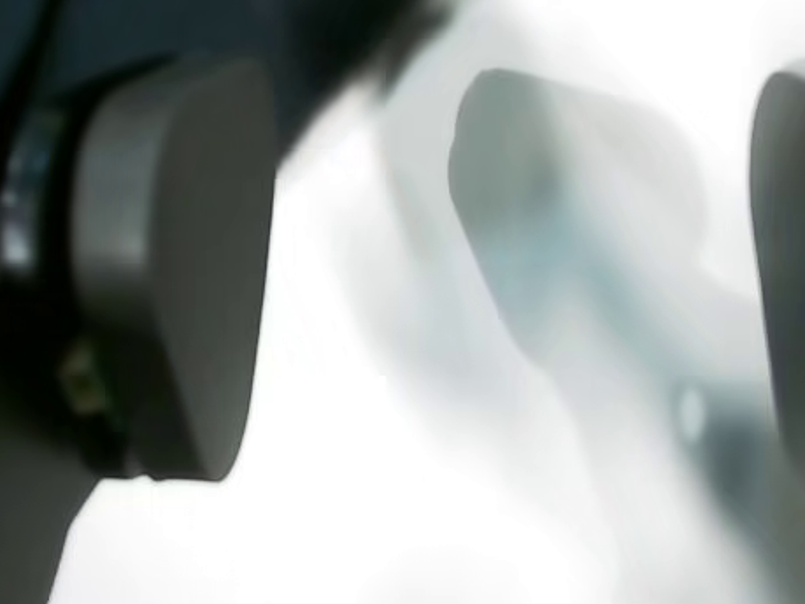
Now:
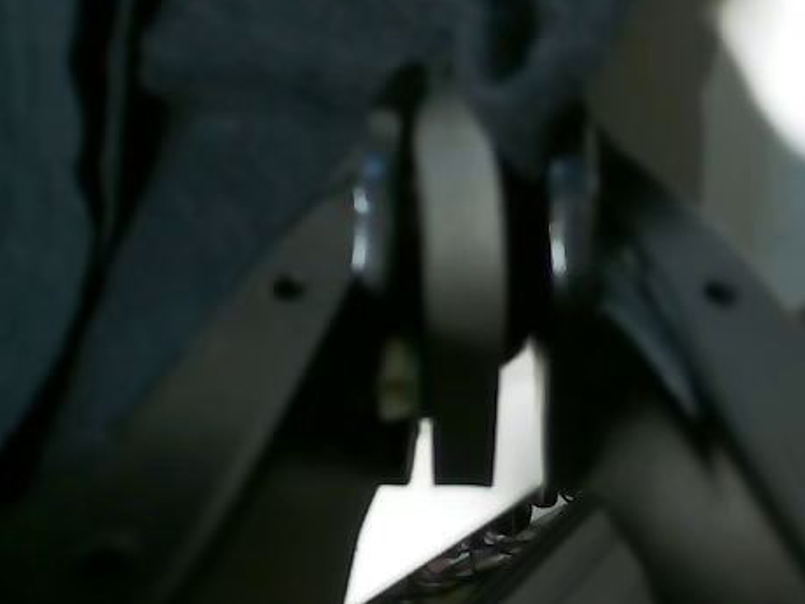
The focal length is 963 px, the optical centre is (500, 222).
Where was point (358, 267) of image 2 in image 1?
on the gripper
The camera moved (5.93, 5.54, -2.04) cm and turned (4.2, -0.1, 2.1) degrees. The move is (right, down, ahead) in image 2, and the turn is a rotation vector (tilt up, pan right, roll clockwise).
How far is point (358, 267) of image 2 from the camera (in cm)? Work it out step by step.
In image 1: it moves with the camera, so can't triangulate
Depth by eye ≈ 8.8 cm
